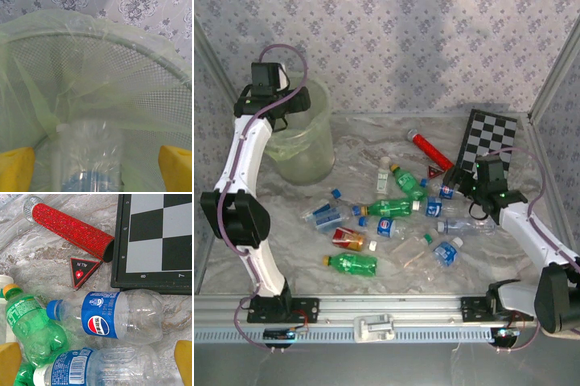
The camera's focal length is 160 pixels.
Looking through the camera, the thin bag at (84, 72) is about 19.2 cm away.
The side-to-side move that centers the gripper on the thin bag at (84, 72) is 1.4 cm to the left.
